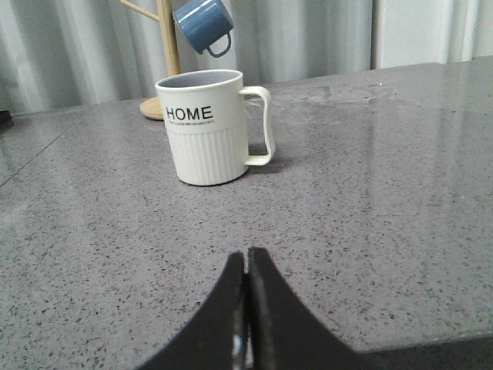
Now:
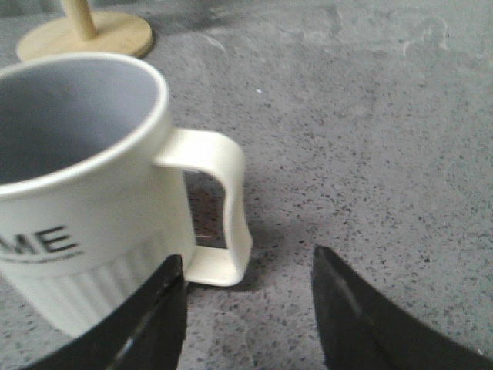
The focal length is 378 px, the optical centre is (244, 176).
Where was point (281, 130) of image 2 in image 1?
[292, 131]
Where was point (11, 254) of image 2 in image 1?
[191, 119]
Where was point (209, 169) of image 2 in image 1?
[258, 93]
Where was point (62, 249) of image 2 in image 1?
[207, 117]
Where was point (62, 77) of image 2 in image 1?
[198, 80]
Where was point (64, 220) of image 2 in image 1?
[210, 104]
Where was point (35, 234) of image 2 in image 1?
[201, 108]
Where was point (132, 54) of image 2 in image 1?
hidden
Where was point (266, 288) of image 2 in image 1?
[282, 172]
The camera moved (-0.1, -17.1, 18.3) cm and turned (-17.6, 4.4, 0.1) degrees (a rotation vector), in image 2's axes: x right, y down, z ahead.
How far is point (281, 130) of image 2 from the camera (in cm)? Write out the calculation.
In image 1: (292, 131)
Lens distortion: small
Without the rotation = (292, 131) rotated by (17.6, -4.4, -0.1) degrees = (265, 5)
Disparity in y = 5 - 130 = -125 px
Pixels from centre = 5 - 176 = -171 px
Depth = (focal length * move down - pixels from centre * move ahead) / disparity = (378 * (-17.1) - (-171) * 18.3) / (-125) = (-6463.8 - (-3129.3)) / (-125) = -3334.5 / (-125) = 26.7 cm
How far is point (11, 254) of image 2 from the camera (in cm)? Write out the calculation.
In image 1: (191, 119)
Lens distortion: small
Without the rotation = (191, 119) rotated by (17.6, -4.4, -0.1) degrees = (154, -12)
Disparity in y = -12 - 254 = -266 px
Pixels from centre = -12 - 176 = -188 px
Depth = (focal length * move down - pixels from centre * move ahead) / disparity = (378 * (-17.1) - (-188) * 18.3) / (-266) = (-6463.8 - (-3440.4)) / (-266) = -3023.4 / (-266) = 11.4 cm
